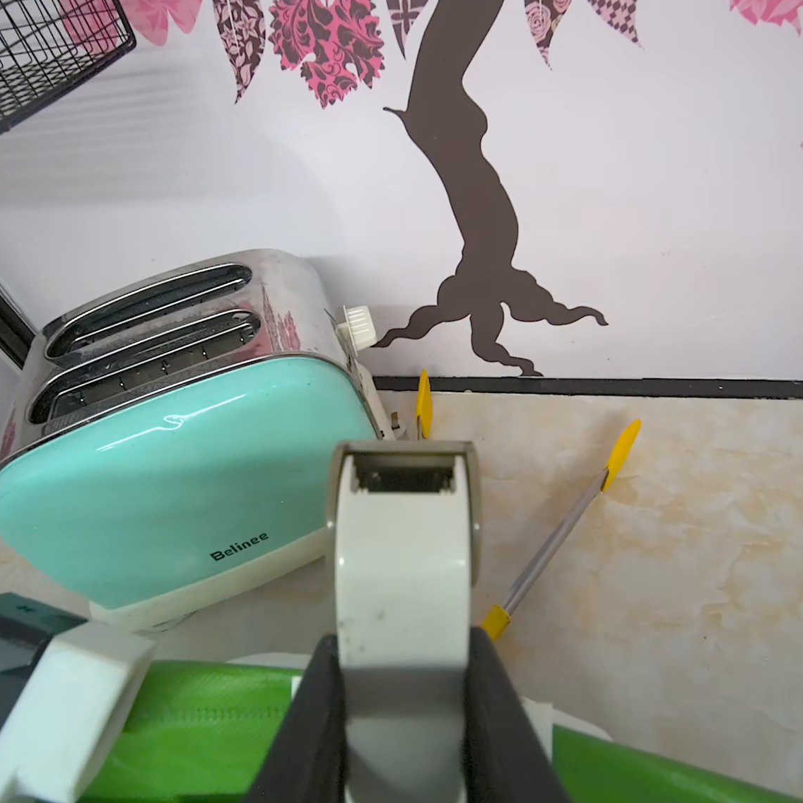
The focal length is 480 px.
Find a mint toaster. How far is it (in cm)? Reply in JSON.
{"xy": [194, 389], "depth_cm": 29.1}
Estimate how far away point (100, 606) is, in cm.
36.6
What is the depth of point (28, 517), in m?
0.29
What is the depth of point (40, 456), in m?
0.28
